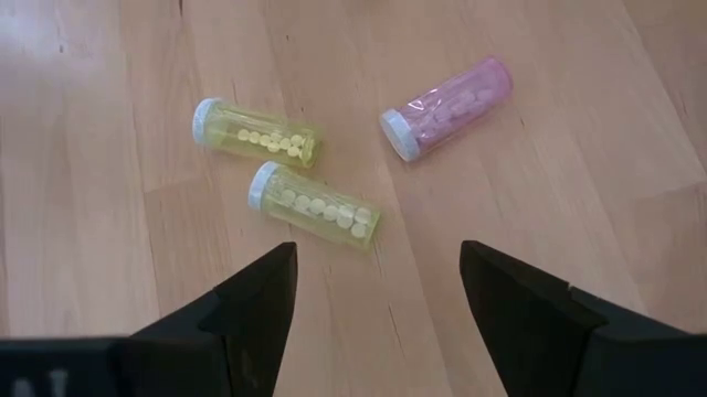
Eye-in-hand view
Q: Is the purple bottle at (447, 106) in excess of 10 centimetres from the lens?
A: yes
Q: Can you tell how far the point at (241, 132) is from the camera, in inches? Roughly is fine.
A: 8 inches
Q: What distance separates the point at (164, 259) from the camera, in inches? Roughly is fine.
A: 8 inches
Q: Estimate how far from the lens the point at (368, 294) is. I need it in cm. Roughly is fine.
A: 18 centimetres
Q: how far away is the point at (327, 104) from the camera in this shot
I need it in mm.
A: 199 millimetres
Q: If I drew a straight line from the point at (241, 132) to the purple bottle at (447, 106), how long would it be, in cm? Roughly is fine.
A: 11 centimetres
